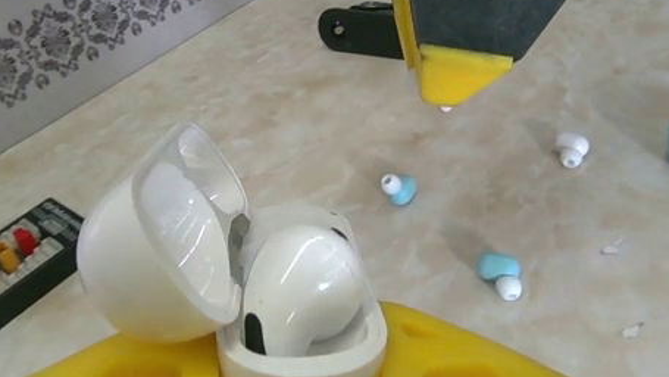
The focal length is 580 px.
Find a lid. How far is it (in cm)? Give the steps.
Position in the image: (162, 237)
Opposite edges: (116, 186), (239, 309)
Size in the image = √((239 - 116)² + (309 - 186)²) = 174 px
Actual size ≈ 2.1 cm
Distance = focal length × actual size / size in the image = 580 × 2.1 / 174 = 7.0 cm
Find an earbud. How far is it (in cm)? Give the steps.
Position in the image: (306, 284)
Opposite edges: (244, 290), (365, 290)
Size in the image = 365 - 244 = 121 px
Actual size ≈ 1.5 cm
Distance = focal length × actual size / size in the image = 580 × 1.5 / 121 = 7.2 cm
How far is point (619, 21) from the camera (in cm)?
50.5
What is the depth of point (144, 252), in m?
0.063
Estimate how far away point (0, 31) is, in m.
0.517
